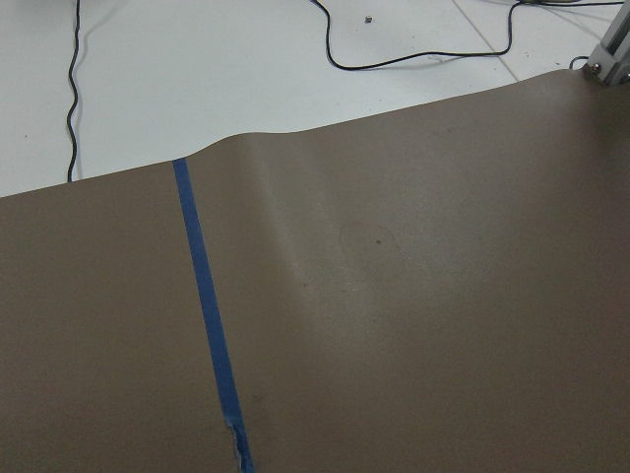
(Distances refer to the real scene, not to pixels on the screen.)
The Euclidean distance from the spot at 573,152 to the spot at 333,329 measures 0.244m.
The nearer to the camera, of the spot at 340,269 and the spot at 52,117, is the spot at 340,269.
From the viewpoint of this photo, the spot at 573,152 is 0.364m away.
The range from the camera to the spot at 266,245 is 0.315m.
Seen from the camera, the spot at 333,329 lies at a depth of 0.284m.
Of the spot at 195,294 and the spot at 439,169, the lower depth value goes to the spot at 195,294.
